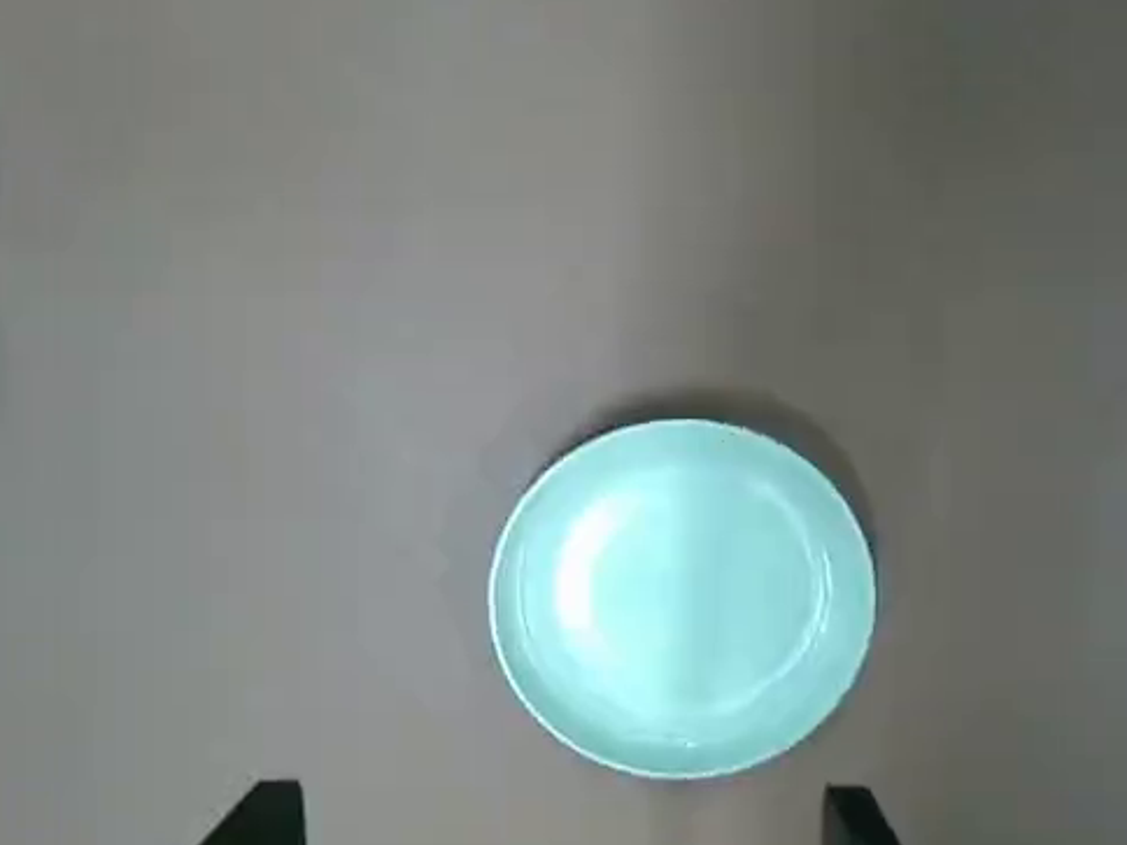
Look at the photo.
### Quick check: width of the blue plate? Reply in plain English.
Looks like 8 in.

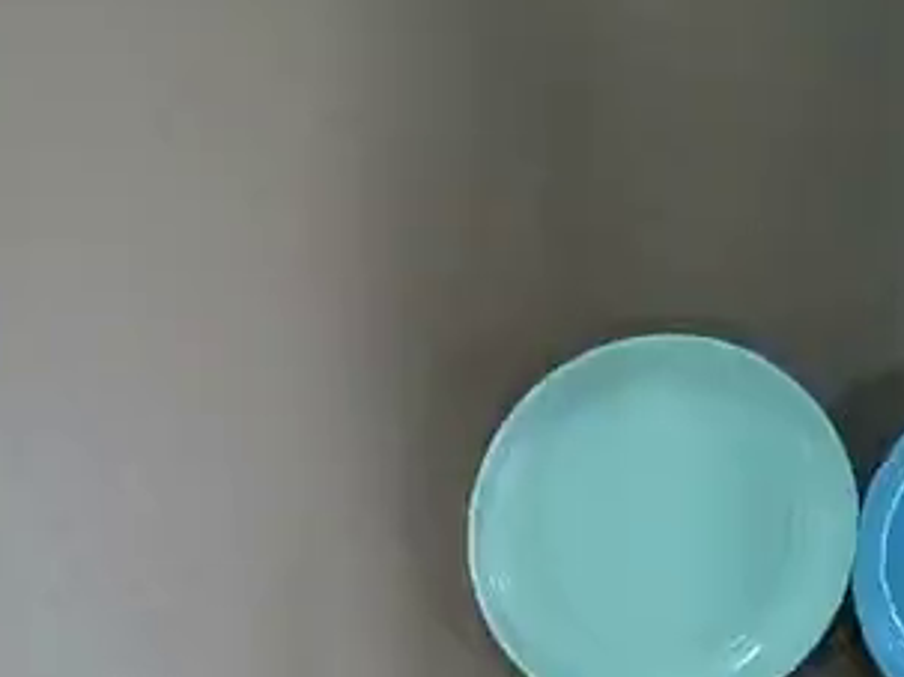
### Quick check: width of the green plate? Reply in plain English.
Looks like 8 in.

